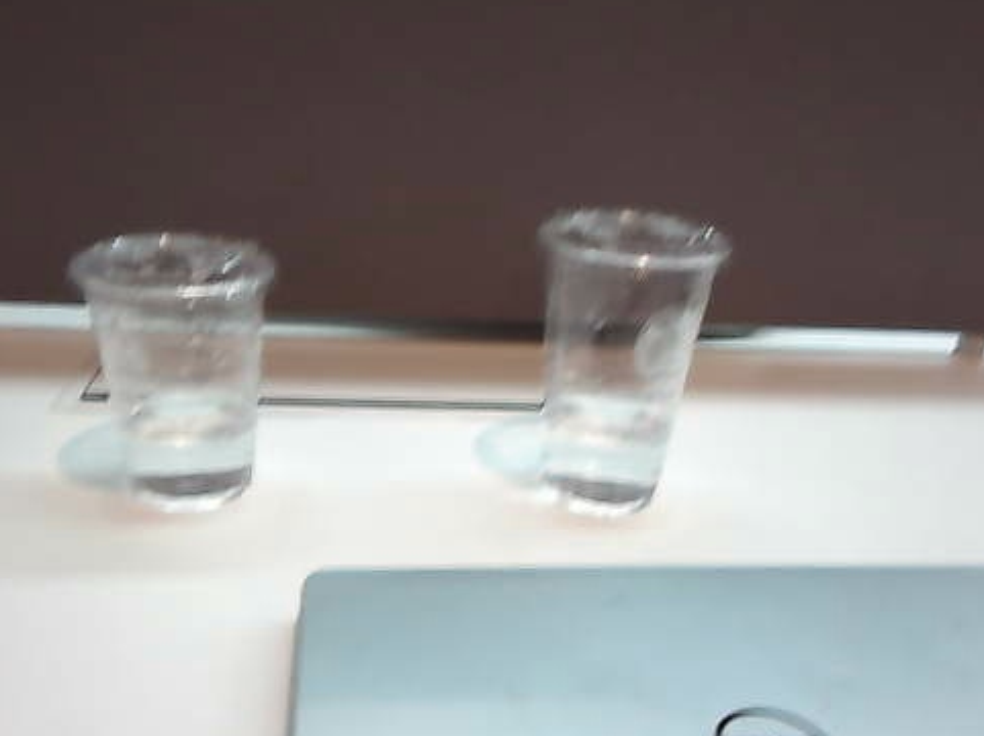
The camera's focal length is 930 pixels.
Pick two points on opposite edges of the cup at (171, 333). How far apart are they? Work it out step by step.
True size: about 14.2 cm
Opposite edges: (171, 234), (171, 510)
Size in the image = 510 - 234 = 276 px
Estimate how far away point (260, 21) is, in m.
0.614
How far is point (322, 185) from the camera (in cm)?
66.8
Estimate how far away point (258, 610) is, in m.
0.405
